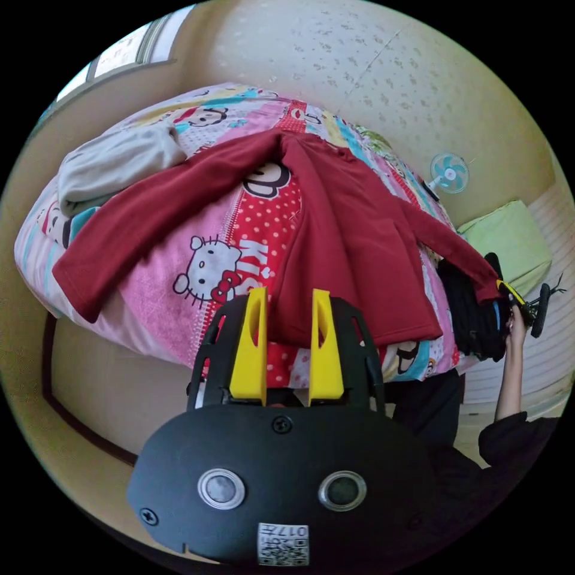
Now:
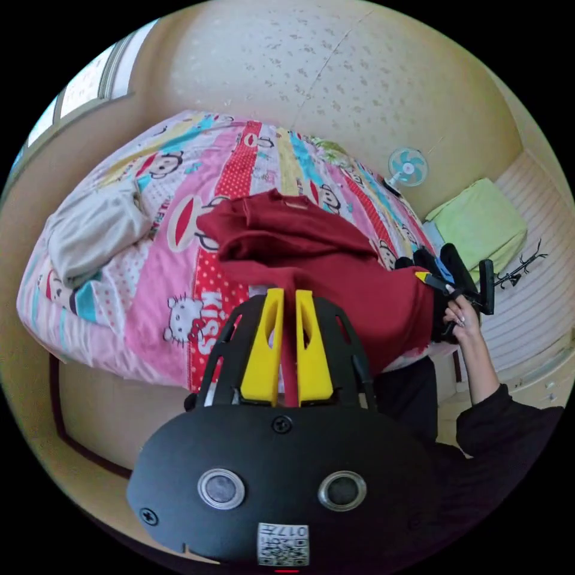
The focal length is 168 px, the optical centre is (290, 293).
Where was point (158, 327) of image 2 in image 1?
[169, 272]
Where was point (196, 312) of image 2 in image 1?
[229, 262]
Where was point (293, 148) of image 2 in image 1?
[340, 130]
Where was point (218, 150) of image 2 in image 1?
[266, 114]
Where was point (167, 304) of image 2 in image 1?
[189, 244]
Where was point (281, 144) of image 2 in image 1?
[328, 124]
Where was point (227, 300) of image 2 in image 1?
[275, 254]
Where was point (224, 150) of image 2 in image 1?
[271, 115]
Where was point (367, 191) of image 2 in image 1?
[410, 187]
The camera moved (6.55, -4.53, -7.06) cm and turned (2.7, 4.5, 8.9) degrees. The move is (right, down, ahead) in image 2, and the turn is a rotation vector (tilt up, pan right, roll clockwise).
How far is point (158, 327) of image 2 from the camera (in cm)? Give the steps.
Same point in image 1: (169, 272)
Lens distortion: too large to triangulate
Depth by eye ≈ 20.9 cm
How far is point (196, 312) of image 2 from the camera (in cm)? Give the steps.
Same point in image 1: (229, 262)
Lens distortion: too large to triangulate
Depth by eye ≈ 24.5 cm
